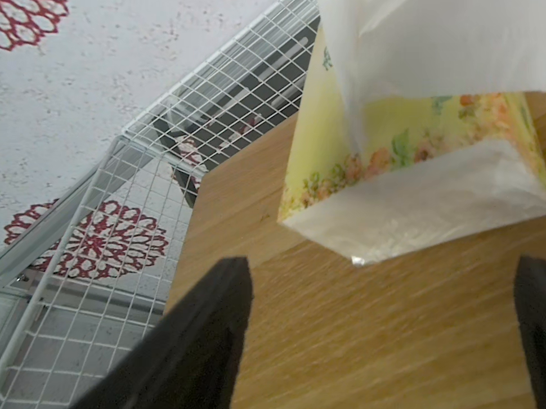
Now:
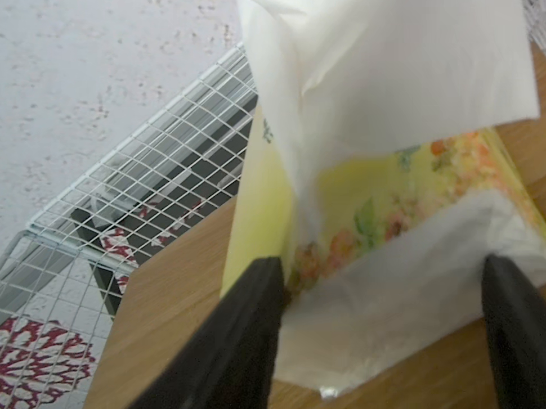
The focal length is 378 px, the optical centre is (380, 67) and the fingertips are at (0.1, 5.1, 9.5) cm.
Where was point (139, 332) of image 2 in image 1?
[215, 219]
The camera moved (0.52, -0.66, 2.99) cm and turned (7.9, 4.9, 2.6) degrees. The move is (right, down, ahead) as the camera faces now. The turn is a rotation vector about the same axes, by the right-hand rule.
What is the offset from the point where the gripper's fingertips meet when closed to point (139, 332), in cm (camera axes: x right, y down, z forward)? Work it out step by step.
Same point in image 1: (215, 219)
Lens distortion: small, but non-square pixels can throw off triangulation
Depth by eye ≈ 22.2 cm
Right of the camera ≈ -14.2 cm
Down from the camera ≈ 14.6 cm
From the fingertips = (right, down, depth) − fingertips = (-14.2, 14.6, 22.2) − (0.1, 5.1, 9.5) = (-14.3, 9.5, 12.7) cm
Between the fingers? no
